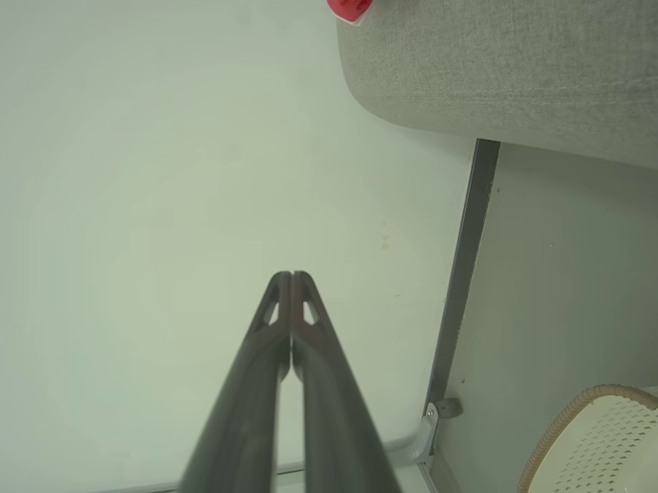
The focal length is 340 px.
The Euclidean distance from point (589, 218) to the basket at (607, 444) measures 30.8 centimeters.
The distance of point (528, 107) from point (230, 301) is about 59.5 centimeters.
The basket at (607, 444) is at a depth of 41.6 centimeters.
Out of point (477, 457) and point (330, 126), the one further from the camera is point (477, 457).
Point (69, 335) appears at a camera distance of 60.3 centimeters.
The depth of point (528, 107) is 19.6 centimeters.
